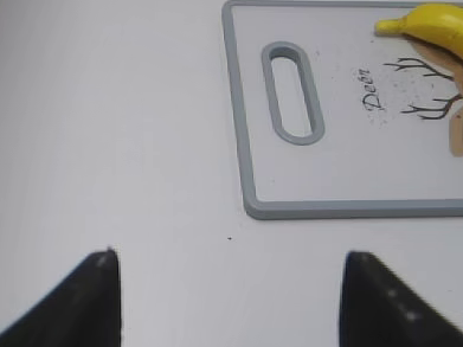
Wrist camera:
How far is the cutting board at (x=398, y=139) beyond where the jaws currently end, along the gripper axis? Measure in cm. Return JSON. -> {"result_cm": 31.3}
Should the end effector go left or right so it's aligned with the cutting board? Return JSON. -> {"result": "right"}
